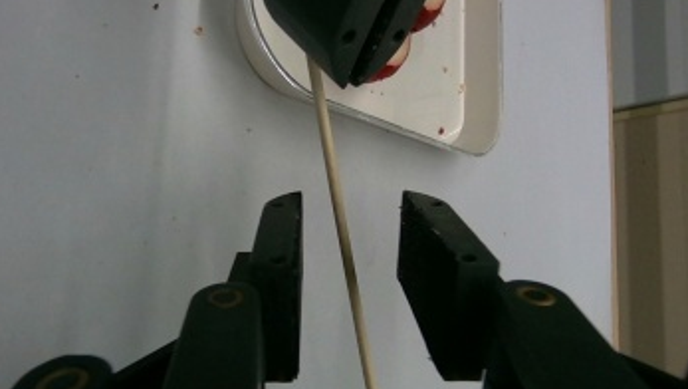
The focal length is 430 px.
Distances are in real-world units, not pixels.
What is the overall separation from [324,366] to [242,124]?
0.297 ft

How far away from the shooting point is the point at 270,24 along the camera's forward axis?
0.480 ft

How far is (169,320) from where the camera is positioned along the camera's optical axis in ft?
0.383

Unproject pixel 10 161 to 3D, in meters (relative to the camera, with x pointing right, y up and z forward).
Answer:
(-0.077, 0.008, 0.094)

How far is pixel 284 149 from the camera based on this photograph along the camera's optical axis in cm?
15.0

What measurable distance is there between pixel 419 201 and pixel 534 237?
0.742 ft

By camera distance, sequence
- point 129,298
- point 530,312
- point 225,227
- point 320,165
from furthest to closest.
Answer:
point 320,165 > point 225,227 > point 129,298 > point 530,312

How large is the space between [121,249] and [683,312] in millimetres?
1563

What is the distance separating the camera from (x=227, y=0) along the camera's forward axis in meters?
0.138

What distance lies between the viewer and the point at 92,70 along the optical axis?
0.352 ft

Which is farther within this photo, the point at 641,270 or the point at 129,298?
the point at 641,270

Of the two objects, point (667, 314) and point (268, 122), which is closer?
point (268, 122)

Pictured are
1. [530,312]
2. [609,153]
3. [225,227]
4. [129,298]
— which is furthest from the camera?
[609,153]

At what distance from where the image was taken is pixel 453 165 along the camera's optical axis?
22.4 cm

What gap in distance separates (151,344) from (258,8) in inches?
4.32

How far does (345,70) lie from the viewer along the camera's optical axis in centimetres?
8.0

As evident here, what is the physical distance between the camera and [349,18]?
7.0 centimetres

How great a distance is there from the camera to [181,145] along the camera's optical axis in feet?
0.404

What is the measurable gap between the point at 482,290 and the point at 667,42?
1615 millimetres

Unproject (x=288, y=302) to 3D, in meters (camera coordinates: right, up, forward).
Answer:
(-0.009, -0.016, 0.065)

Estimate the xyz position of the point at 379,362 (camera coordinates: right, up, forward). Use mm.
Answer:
(14, -68, 176)

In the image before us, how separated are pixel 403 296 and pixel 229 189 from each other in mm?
95

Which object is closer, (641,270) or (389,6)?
(389,6)
